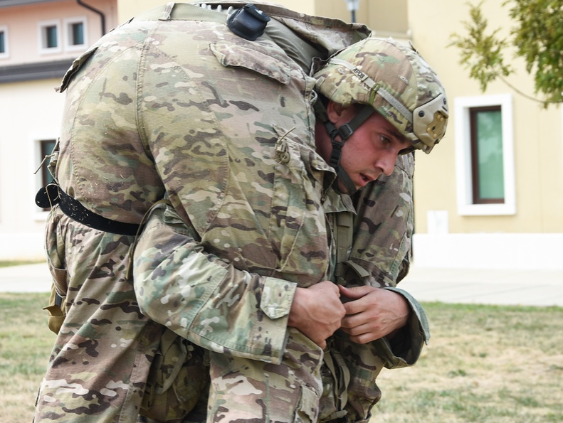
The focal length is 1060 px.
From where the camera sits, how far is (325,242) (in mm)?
2713

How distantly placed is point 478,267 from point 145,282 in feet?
49.0

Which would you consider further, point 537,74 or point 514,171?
point 514,171

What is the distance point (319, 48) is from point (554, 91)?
5.44 m

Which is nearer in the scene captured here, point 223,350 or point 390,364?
point 223,350

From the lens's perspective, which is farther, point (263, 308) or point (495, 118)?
point (495, 118)

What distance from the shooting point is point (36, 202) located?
10.1 feet

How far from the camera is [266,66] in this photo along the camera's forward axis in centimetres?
266

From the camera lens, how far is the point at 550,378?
7.76 m

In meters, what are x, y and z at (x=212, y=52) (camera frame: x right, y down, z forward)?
(-0.17, -0.40, 2.68)

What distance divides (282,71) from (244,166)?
27 cm

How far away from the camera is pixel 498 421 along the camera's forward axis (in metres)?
6.42

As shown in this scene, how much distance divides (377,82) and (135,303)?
85cm

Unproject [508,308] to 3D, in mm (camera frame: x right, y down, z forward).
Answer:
(2431, 1037, 11359)

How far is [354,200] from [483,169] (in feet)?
49.2

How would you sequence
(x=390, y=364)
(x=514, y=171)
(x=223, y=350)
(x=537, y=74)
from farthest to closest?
(x=514, y=171) → (x=537, y=74) → (x=390, y=364) → (x=223, y=350)

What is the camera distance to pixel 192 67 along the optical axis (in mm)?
2651

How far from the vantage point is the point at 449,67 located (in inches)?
703

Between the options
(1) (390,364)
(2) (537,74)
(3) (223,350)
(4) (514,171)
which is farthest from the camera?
(4) (514,171)

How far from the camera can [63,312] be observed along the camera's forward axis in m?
2.98

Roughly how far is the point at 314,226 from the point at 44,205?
35.0 inches

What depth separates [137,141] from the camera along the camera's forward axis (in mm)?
2666

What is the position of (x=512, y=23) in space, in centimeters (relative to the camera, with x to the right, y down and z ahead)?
(376, -308, 1722)
